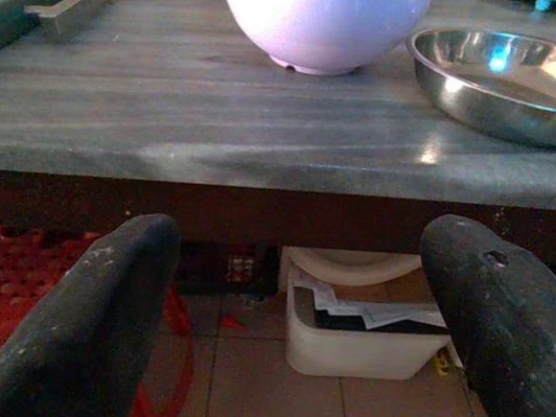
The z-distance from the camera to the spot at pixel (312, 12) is 23 cm.
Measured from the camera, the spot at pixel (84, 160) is 20 cm away.
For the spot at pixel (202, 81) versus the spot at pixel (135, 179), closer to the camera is the spot at pixel (135, 179).
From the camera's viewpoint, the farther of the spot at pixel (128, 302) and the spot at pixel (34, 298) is the spot at pixel (34, 298).
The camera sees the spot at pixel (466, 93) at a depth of 21 cm.
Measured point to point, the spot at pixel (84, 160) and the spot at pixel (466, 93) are 21 cm apart.
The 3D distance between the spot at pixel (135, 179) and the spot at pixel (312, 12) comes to 14 cm.
